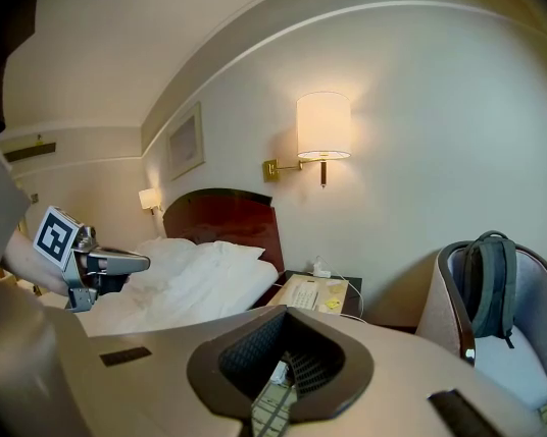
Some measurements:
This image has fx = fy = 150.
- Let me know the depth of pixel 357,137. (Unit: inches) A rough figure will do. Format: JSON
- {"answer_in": 26}
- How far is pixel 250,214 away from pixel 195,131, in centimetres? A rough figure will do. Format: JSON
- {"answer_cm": 102}
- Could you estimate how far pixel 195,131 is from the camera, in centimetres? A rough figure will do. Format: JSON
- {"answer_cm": 131}
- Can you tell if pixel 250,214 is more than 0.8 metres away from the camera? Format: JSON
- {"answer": true}
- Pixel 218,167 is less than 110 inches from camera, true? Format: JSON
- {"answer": true}
